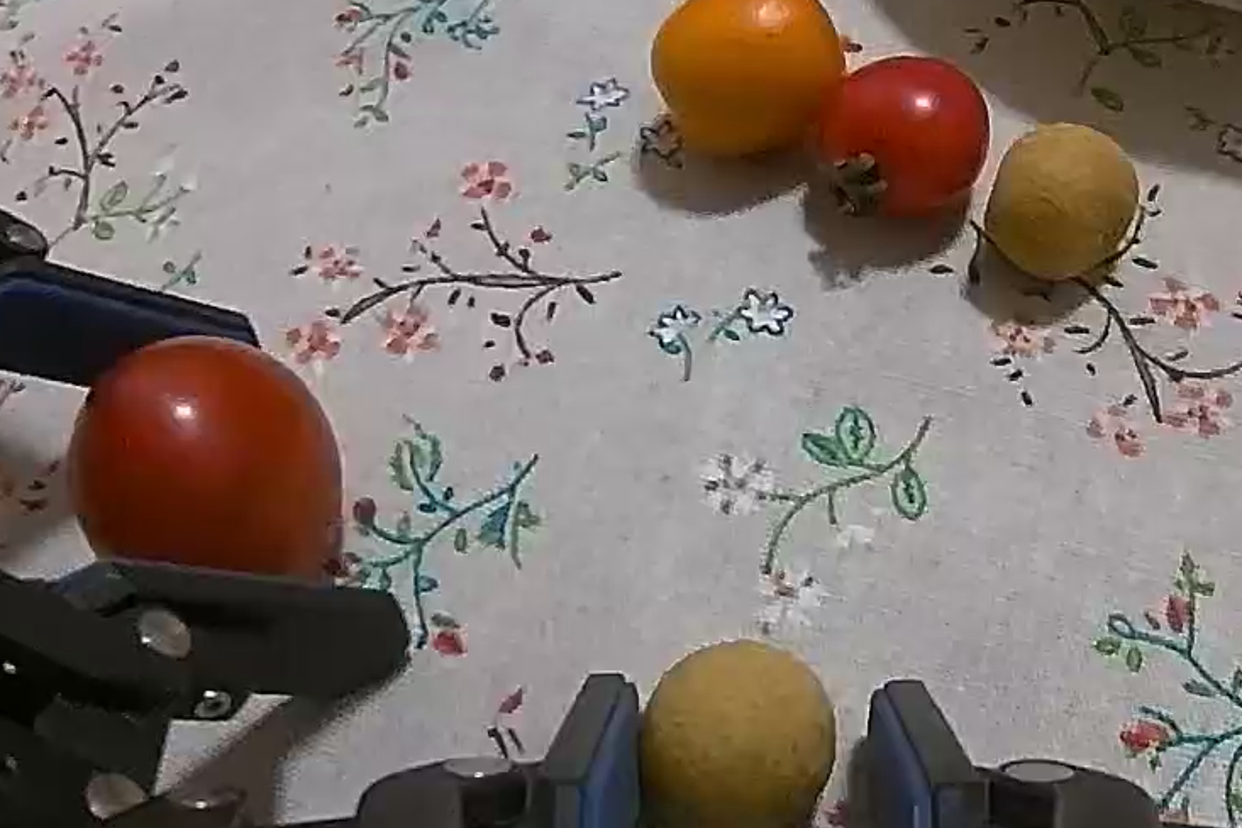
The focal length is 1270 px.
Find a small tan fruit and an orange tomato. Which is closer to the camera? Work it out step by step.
Small tan fruit: at (734, 750), depth ≈ 13.6 cm
Orange tomato: at (742, 55), depth ≈ 21.2 cm
Compare the depths: 13.6 < 21.2
Closer to the camera: small tan fruit
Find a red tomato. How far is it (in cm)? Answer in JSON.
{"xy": [207, 459], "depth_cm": 16.5}
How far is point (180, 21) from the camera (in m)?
0.271
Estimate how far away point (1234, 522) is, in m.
0.182
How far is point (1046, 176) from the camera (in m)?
0.197
